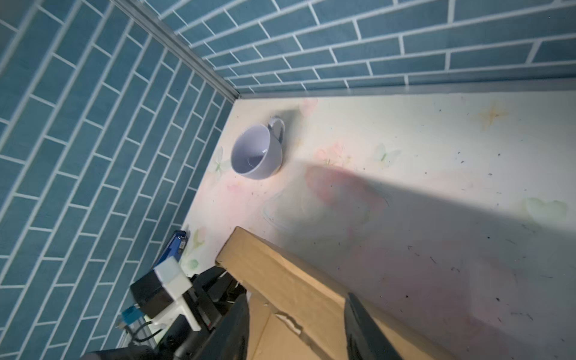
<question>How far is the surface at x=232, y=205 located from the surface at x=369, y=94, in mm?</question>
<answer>417 mm</answer>
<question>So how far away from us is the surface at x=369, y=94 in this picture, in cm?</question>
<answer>43.3 cm</answer>
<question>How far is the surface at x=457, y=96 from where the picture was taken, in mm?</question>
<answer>333 mm</answer>
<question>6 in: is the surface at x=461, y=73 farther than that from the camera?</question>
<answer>Yes</answer>
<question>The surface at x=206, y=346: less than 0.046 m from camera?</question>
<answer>No</answer>
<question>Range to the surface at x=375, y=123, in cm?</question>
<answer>39.4 cm</answer>
